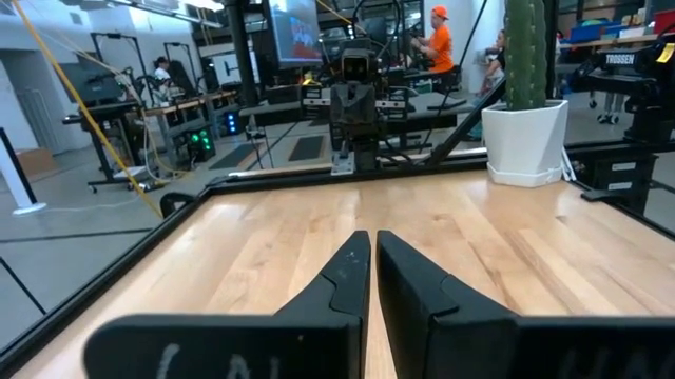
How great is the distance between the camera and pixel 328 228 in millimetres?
549

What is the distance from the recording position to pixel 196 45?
5.136 meters

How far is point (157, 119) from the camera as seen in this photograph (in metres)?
4.189

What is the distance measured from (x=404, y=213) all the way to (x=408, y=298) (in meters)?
0.509

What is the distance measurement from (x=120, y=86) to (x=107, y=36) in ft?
2.714

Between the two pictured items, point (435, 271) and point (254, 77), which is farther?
point (254, 77)

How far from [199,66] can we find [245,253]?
528.5 cm

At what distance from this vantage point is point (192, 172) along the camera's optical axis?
167.31 inches

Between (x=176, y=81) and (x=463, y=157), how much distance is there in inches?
179.57

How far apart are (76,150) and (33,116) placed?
700 mm

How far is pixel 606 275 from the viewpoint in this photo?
0.362m

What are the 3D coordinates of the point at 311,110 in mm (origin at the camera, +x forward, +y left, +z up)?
(586, 49, 142)

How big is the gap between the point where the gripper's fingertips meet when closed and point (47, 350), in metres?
0.428

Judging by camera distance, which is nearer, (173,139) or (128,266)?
(128,266)

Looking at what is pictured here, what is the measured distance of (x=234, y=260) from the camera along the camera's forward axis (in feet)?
1.602

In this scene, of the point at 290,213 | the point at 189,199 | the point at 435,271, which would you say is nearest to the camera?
the point at 435,271

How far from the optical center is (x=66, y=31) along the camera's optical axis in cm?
437.9

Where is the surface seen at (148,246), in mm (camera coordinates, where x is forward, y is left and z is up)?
(546, 309, -87)

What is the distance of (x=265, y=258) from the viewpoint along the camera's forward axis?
485 millimetres

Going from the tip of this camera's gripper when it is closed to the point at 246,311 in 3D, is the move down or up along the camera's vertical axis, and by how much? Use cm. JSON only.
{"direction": "down", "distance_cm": 11.2}

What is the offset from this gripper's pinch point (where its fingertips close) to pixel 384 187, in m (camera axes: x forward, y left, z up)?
(0.589, -0.080, 0.029)

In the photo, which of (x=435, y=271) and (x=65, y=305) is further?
(x=65, y=305)

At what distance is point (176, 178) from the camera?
13.244ft

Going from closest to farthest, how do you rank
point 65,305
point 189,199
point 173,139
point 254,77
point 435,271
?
point 435,271
point 65,305
point 189,199
point 254,77
point 173,139

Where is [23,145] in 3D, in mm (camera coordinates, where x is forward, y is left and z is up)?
(4872, 4560, 681)

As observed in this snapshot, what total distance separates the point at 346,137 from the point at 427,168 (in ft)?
0.615

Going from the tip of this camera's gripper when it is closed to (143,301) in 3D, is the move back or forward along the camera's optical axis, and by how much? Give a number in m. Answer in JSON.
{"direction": "forward", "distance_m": 0.308}
